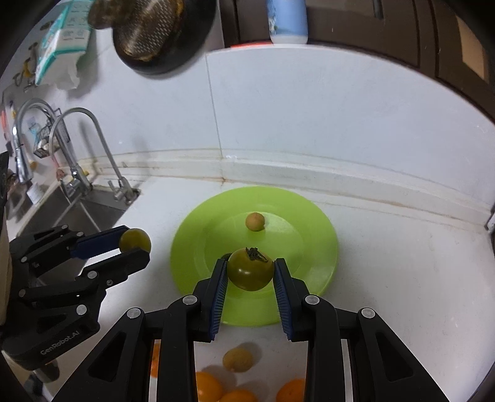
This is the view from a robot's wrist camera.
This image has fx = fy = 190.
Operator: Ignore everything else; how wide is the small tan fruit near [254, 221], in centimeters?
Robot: 2.8 centimeters
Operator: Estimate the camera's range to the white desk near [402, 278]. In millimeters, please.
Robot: 190 millimeters
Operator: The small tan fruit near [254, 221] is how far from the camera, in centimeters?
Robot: 26.0 centimeters
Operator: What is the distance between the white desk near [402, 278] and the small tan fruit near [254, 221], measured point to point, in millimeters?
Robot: 232 millimeters
